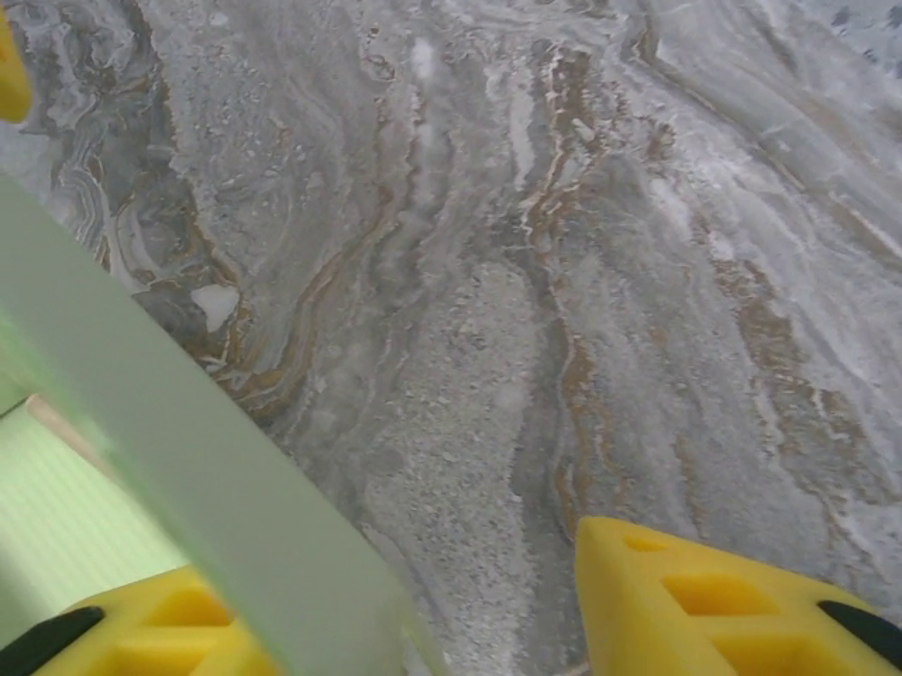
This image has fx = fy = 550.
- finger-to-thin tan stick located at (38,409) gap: 188 millimetres.
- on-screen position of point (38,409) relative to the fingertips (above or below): Above.
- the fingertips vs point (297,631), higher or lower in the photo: Higher.
